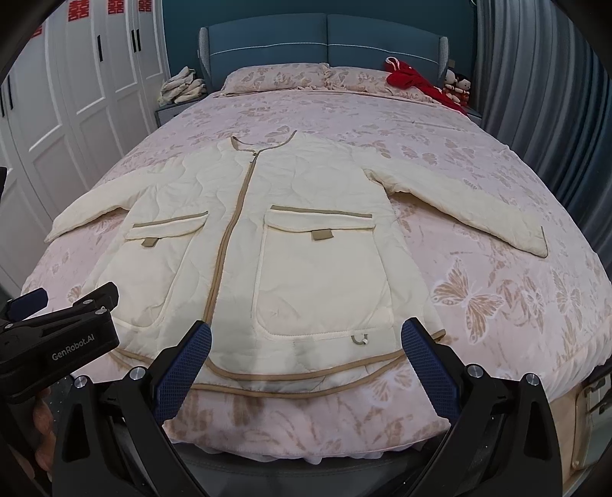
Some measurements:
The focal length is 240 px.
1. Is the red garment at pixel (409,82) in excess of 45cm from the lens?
Yes
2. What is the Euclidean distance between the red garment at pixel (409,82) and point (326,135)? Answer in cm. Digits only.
107.9
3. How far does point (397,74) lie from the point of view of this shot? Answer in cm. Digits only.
111.1
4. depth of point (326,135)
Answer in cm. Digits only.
64.3
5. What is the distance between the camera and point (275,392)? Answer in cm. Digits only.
20.6
